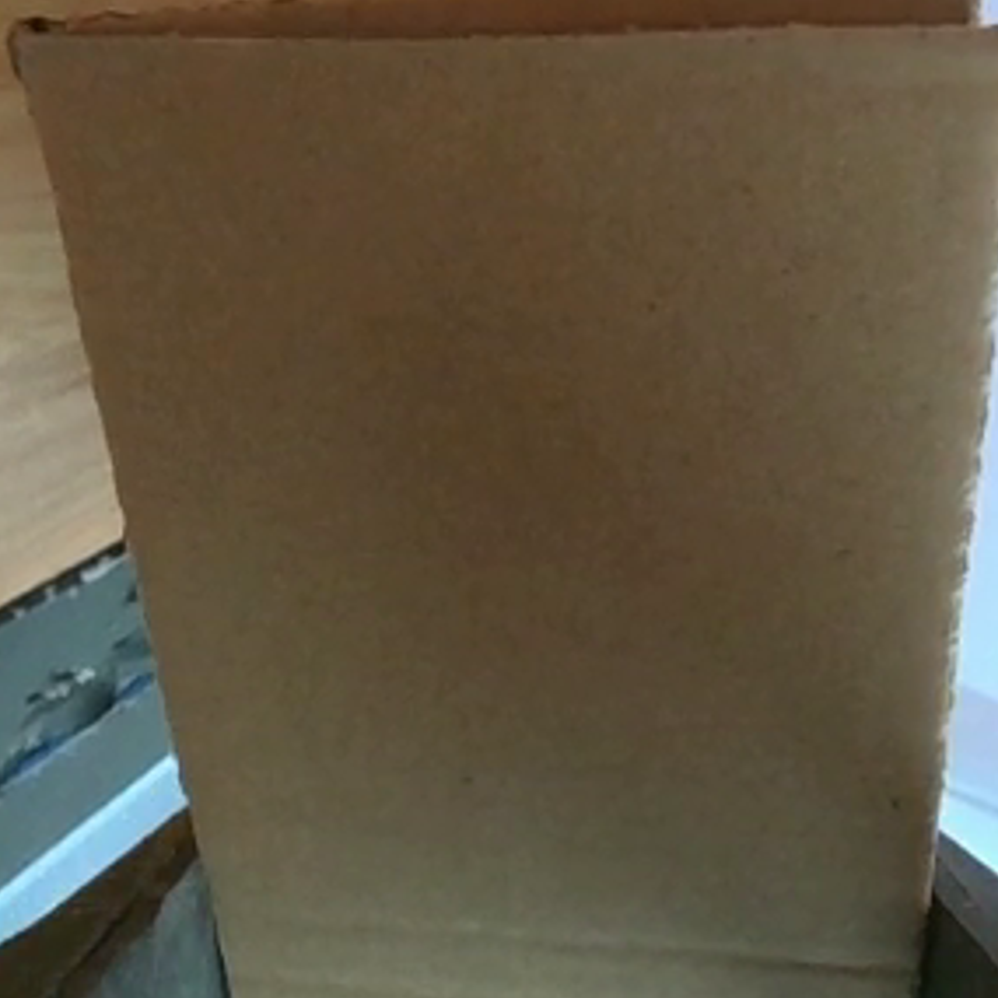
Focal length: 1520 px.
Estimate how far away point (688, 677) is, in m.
0.10
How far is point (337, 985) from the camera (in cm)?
11.9
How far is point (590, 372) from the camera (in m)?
0.09
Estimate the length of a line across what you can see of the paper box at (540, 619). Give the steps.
Real span ≈ 5.3 cm
Edge pixels: (152, 619), (954, 619)
Span in pixels = 954 − 152 = 802 px
